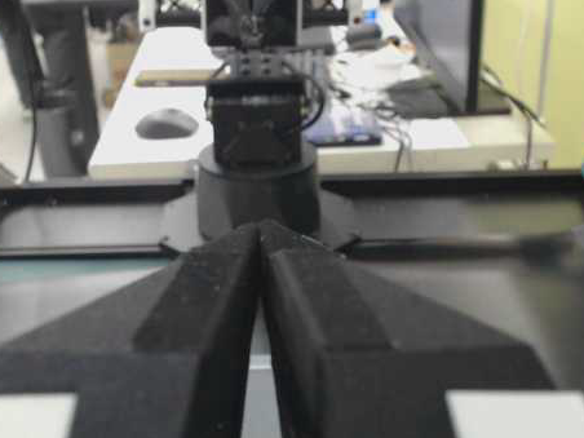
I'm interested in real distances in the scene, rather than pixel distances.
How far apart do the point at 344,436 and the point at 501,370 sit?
0.017 m

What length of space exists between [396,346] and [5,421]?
39 mm

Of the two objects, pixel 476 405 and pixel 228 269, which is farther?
pixel 228 269

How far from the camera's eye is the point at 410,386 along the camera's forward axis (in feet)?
0.263

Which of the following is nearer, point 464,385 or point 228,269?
point 464,385

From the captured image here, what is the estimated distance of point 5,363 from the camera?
0.081 m

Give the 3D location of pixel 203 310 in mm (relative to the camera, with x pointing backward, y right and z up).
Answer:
(-100, -11, -11)

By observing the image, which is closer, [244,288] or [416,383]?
[416,383]

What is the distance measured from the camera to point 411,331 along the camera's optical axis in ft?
0.302

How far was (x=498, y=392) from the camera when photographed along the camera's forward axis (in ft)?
0.261

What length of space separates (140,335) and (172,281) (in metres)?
0.023

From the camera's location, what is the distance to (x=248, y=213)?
2.513 feet

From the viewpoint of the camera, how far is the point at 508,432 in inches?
3.06

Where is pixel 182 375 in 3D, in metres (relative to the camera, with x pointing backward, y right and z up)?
(-0.081, -0.011, -0.015)

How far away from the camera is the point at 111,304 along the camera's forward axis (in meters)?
0.101

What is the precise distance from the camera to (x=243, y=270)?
0.400 ft

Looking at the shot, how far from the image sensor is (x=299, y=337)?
100mm

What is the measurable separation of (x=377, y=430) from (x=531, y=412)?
1.4cm

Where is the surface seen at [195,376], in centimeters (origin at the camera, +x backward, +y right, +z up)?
(-8.1, -0.9, -1.5)

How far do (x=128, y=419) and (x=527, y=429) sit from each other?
0.036 m
